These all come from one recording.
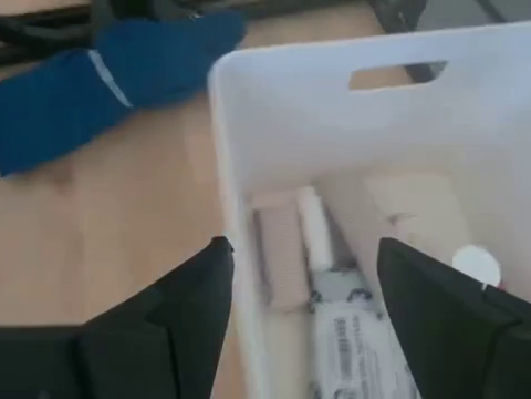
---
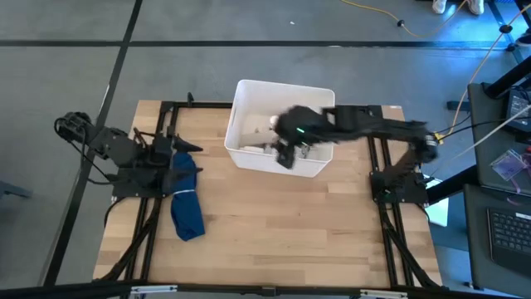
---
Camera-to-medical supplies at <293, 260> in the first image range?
About 36.9 centimetres.
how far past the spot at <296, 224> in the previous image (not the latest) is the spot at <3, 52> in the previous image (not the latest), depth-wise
About 9.8 centimetres.
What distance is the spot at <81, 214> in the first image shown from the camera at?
About 41.2 centimetres.
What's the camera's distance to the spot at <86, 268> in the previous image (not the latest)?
About 38.9 centimetres.
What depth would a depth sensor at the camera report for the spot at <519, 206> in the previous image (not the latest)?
About 35.1 centimetres.
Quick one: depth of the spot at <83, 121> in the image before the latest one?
About 42.8 centimetres.
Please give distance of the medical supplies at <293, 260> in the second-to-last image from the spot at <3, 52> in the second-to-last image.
About 48.3 centimetres.
